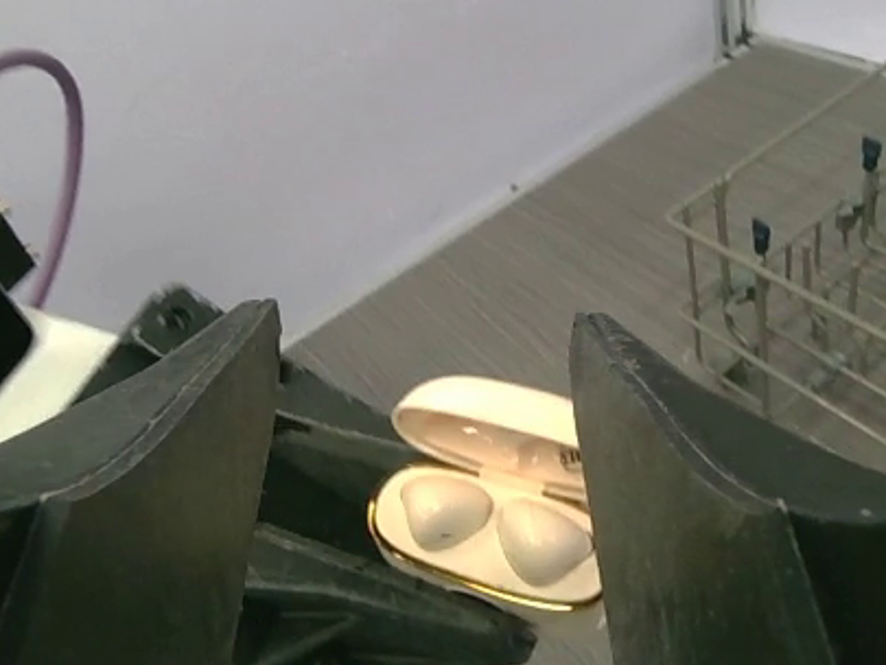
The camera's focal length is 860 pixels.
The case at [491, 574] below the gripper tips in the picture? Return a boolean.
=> True
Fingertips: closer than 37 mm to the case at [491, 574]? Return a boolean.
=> False
